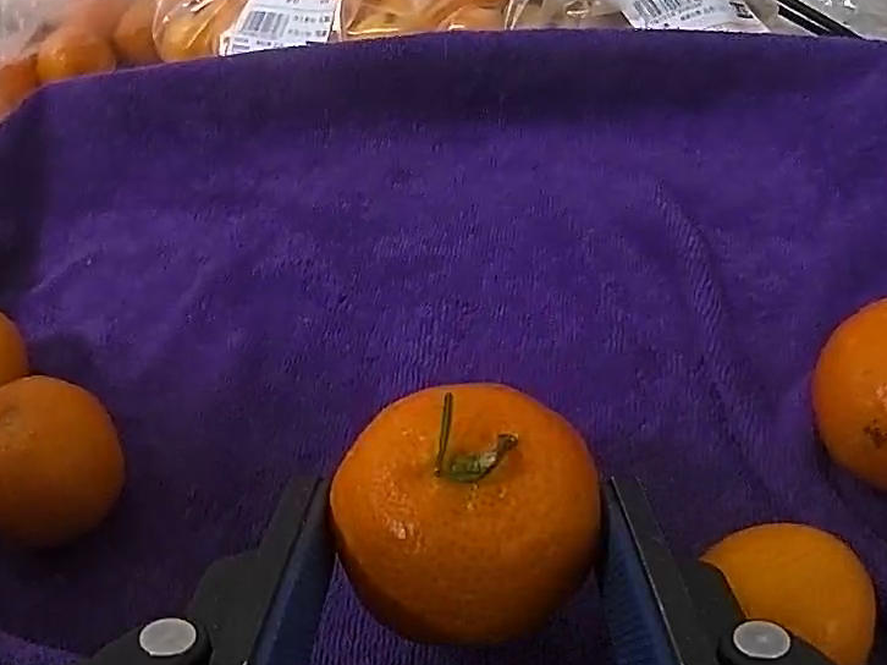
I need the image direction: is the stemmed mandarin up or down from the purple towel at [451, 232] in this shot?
down
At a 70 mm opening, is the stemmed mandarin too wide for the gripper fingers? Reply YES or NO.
NO
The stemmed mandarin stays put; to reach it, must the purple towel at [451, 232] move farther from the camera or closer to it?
closer
